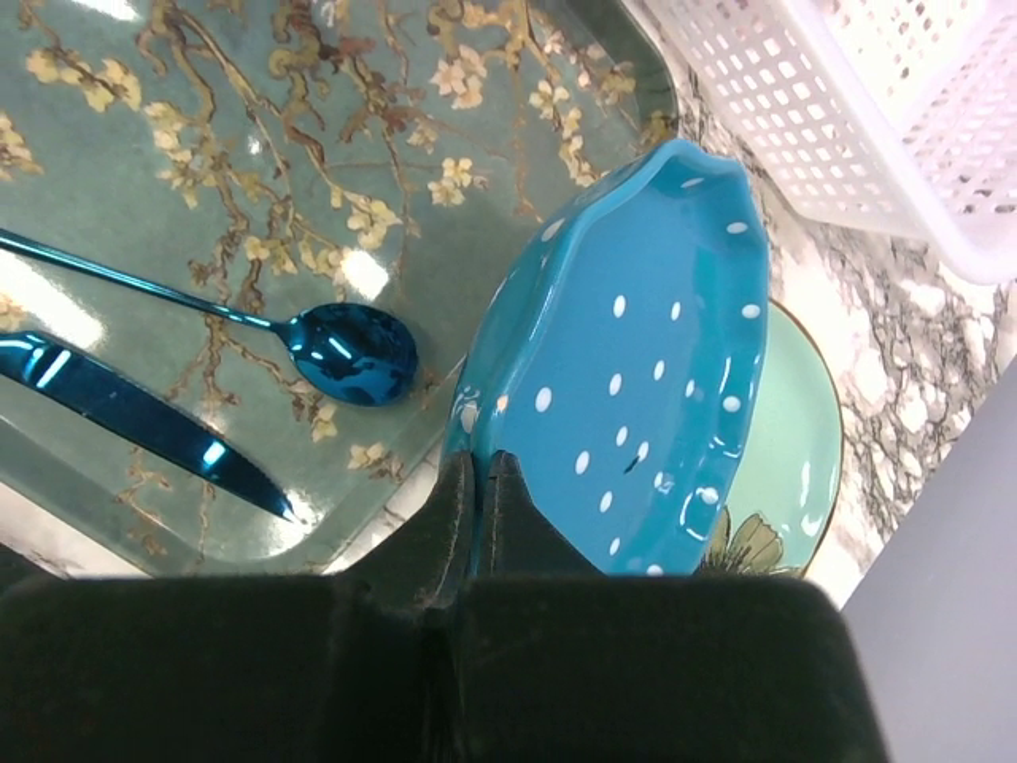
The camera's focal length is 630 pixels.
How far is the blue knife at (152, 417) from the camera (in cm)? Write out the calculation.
Real span ≈ 1.9 cm
Edge pixels: (138, 444), (162, 399)
Span in pixels = √((162 - 138)² + (444 - 399)²) = 51 px
Depth = focal length × real span / span in pixels = 630 × 1.9 / 51 = 23.5 cm
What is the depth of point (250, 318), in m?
0.247
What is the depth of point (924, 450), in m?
0.390
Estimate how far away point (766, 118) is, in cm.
28.1
